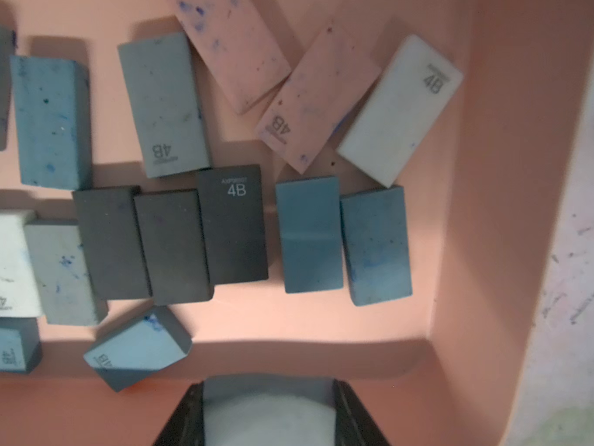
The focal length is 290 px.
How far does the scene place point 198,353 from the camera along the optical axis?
0.472ft

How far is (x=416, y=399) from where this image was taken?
14.7cm

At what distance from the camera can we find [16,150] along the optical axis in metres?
0.111

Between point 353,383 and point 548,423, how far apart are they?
0.352 feet

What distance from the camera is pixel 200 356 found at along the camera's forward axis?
144 mm

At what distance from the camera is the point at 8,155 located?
11.2cm

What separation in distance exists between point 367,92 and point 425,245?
68 mm

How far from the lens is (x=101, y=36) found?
0.343 feet

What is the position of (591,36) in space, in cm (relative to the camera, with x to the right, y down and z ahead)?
(7.6, -4.5, 8.7)

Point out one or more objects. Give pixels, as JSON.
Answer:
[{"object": "pale eraser", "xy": [267, 426]}]

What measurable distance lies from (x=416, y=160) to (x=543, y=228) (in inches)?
1.83

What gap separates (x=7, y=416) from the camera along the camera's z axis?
0.123 m

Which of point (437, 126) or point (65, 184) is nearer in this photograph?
point (65, 184)

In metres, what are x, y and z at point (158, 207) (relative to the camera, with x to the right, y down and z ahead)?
(-0.055, -0.006, 0.111)

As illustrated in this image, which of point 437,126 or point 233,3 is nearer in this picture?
point 233,3

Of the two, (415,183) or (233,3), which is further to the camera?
(415,183)

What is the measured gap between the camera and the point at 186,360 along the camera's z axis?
0.473 feet

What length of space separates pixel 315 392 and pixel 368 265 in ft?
0.182
